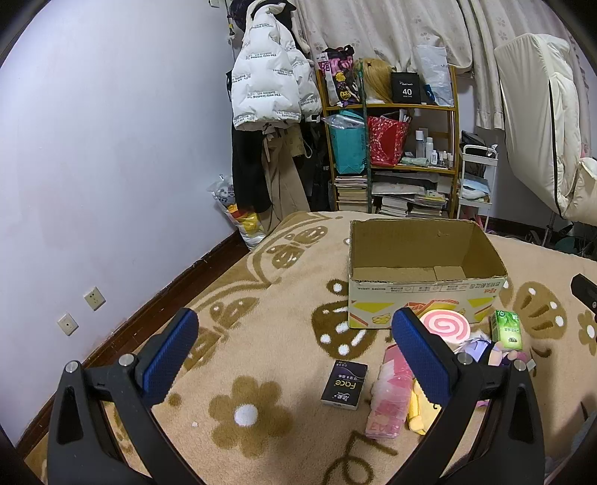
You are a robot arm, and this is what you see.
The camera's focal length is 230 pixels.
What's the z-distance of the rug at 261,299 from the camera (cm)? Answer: Approximately 42.5cm
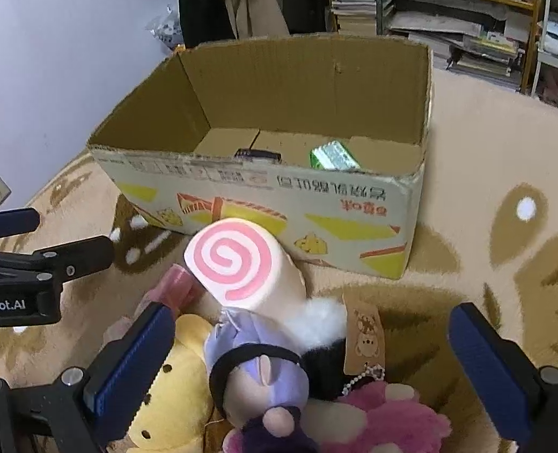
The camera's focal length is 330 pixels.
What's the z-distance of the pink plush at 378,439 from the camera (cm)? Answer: Approximately 13.5cm
